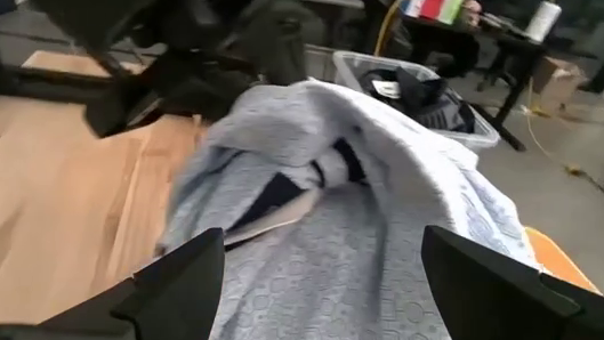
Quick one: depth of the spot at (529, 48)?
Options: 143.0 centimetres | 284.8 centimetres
284.8 centimetres
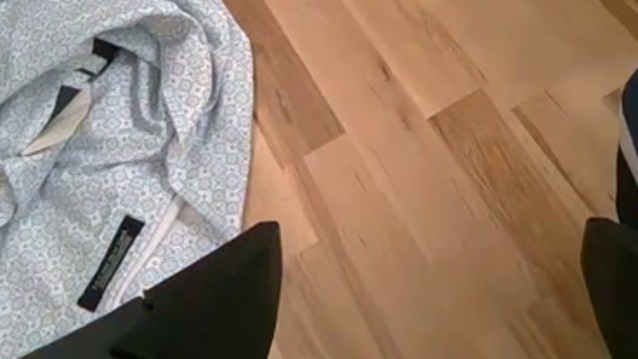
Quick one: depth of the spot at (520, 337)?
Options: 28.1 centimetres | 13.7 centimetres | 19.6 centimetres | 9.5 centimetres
28.1 centimetres
